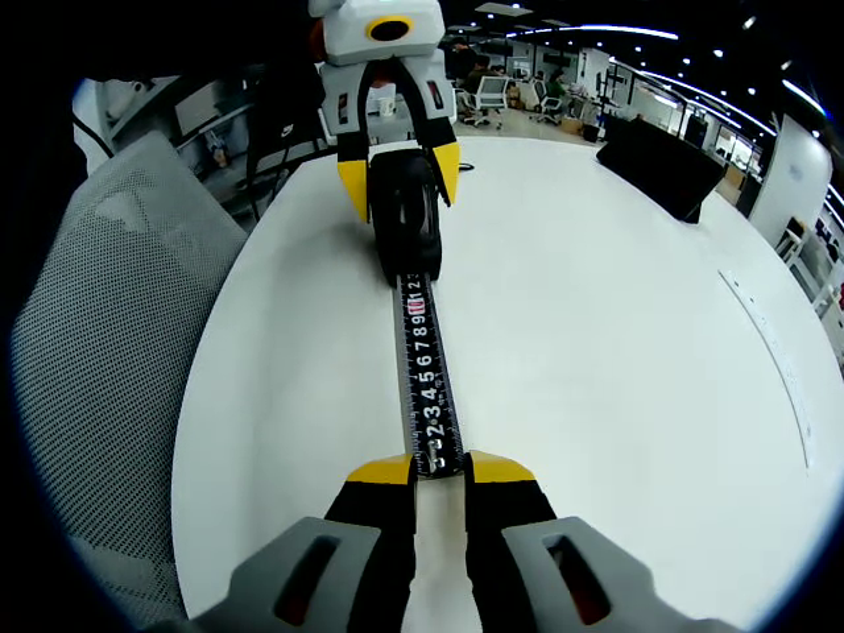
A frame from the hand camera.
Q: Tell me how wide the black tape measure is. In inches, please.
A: 0.9
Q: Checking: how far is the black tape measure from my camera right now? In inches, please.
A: 5.3
